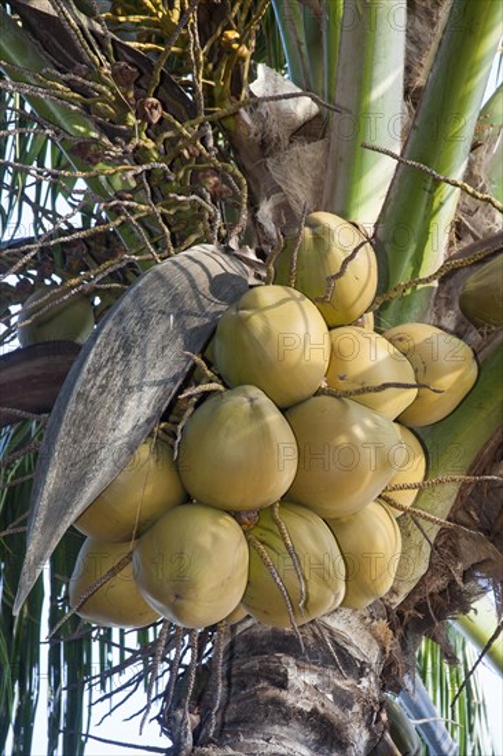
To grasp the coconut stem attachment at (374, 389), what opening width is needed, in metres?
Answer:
0.01 m
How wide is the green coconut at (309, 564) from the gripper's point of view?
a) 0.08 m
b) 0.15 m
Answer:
b
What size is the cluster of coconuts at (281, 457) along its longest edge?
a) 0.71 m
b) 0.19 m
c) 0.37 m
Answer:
a
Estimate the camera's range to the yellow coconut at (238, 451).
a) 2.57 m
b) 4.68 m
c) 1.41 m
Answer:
a
